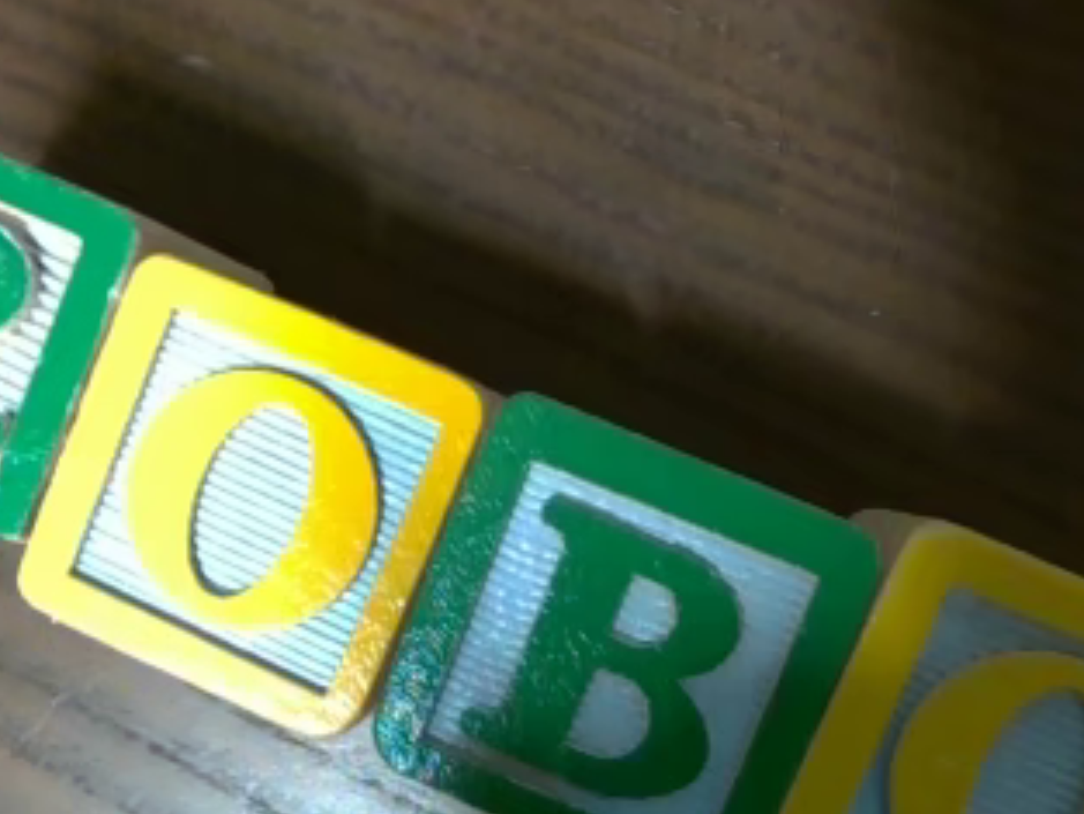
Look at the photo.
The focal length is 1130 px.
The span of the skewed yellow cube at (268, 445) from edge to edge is 2.9 cm.
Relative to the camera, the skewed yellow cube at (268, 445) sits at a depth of 8.5 cm.
